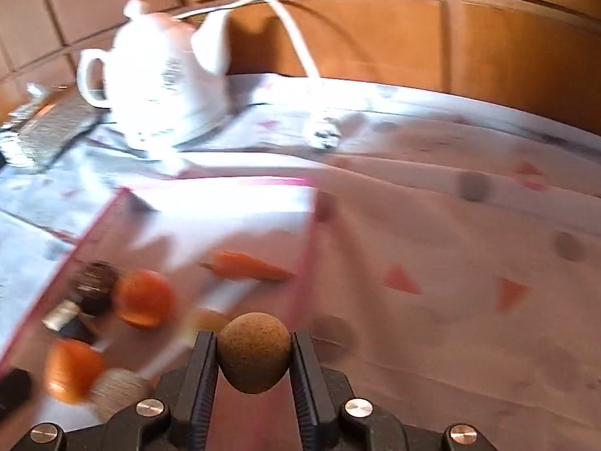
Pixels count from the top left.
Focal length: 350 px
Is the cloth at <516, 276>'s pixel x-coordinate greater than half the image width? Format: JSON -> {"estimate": "yes"}
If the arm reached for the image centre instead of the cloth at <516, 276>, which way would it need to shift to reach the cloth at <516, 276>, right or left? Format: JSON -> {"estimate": "right"}
